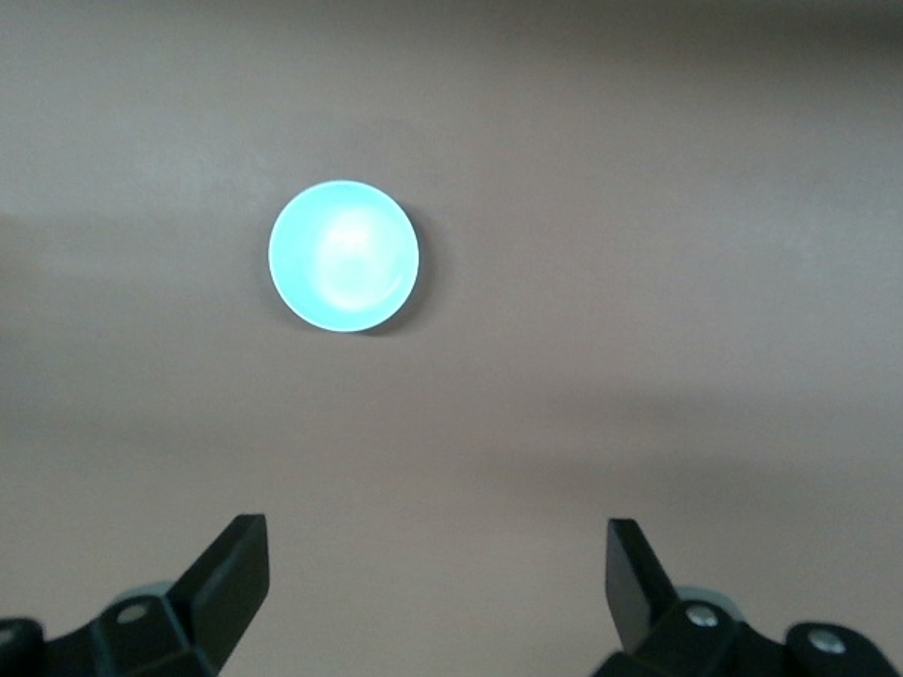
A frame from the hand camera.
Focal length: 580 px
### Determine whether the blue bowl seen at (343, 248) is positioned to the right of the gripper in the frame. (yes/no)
No

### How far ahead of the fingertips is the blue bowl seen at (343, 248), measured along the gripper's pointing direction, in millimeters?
348 millimeters

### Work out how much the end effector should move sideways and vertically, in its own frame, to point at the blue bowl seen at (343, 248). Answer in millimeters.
Left 104 millimeters / up 83 millimeters

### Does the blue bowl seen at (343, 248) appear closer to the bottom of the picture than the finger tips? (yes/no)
No

